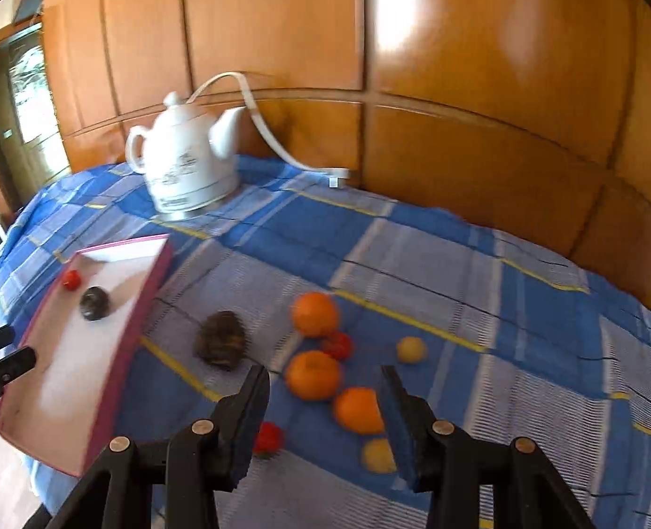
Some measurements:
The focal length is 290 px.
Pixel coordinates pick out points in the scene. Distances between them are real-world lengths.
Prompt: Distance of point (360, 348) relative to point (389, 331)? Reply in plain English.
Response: 3.5 centimetres or so.

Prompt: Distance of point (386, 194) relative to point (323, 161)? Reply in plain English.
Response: 12.4 centimetres or so.

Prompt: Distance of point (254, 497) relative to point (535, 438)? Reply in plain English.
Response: 23.6 centimetres or so.

